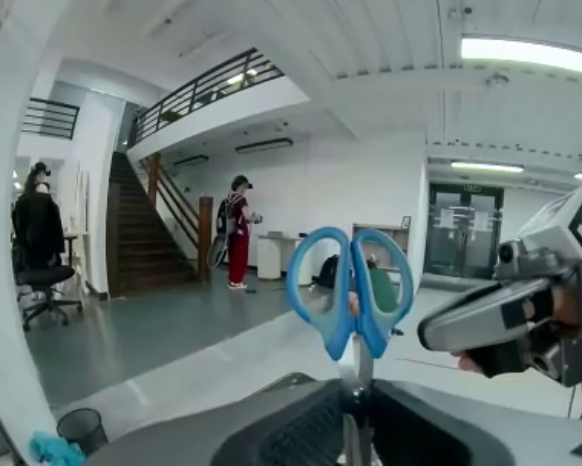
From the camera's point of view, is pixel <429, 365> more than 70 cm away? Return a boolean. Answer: true
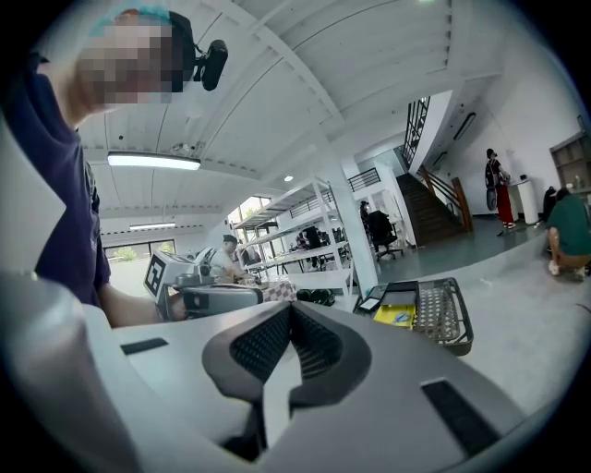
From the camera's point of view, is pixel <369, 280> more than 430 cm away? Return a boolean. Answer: false
